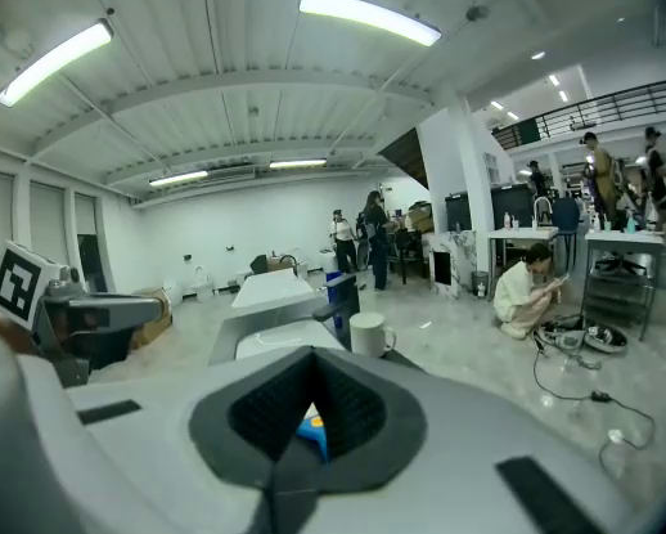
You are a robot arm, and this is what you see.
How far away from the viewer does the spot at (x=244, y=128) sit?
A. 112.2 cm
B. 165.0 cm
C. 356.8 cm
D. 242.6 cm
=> D
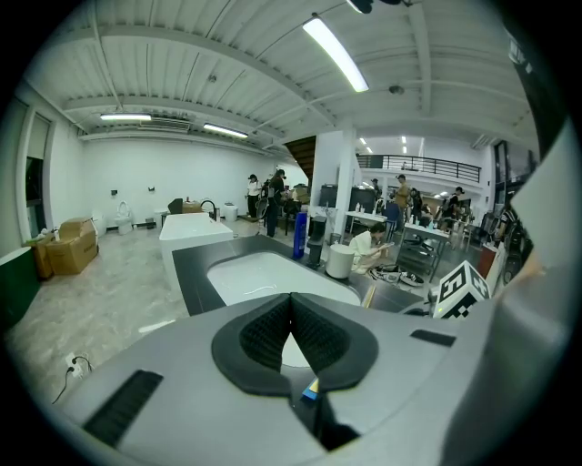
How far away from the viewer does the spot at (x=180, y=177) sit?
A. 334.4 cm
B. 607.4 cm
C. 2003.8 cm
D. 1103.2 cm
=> A
